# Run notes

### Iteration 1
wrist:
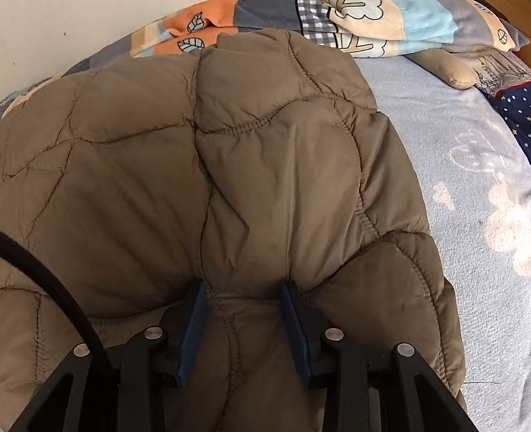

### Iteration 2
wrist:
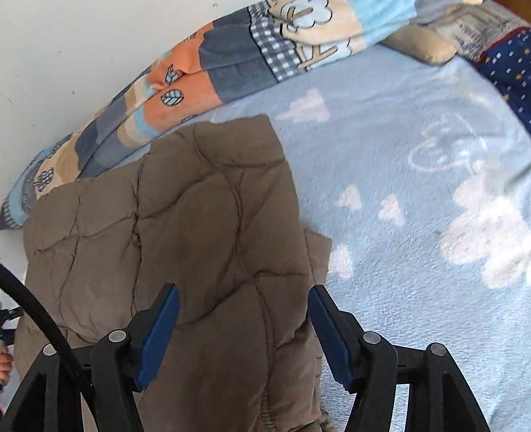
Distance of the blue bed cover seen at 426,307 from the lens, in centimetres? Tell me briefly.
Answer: Looks like 16.1 centimetres.
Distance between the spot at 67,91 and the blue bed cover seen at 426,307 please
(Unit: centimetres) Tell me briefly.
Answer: ~132.3 centimetres
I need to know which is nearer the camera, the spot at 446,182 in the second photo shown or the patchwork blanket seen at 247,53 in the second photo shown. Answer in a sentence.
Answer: The spot at 446,182 in the second photo shown is in front.
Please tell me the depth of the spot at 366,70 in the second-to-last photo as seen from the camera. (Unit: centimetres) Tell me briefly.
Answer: Close to 36.8 centimetres.
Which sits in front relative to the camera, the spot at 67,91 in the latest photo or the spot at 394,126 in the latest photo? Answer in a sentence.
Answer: The spot at 394,126 in the latest photo is the nearer one.
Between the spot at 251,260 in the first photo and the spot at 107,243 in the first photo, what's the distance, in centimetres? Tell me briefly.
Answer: Around 7.3 centimetres.
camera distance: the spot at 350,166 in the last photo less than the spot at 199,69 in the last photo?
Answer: Yes.
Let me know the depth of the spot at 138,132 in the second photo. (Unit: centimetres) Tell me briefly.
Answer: Approximately 49.4 centimetres.
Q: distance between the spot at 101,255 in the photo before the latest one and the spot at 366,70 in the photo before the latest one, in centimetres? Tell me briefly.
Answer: 48.0 centimetres or so.
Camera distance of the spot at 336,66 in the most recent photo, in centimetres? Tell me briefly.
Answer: Somewhere near 40.0 centimetres.
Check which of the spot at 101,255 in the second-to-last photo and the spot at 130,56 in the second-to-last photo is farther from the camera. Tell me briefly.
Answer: The spot at 130,56 in the second-to-last photo, by depth.
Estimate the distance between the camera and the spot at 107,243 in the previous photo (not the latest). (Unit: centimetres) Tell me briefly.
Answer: Looks like 10.3 centimetres.
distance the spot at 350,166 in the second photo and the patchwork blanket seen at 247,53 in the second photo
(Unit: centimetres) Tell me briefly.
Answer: Best guess: 31.0 centimetres.
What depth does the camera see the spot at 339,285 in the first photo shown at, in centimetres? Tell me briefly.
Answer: 11.5 centimetres.
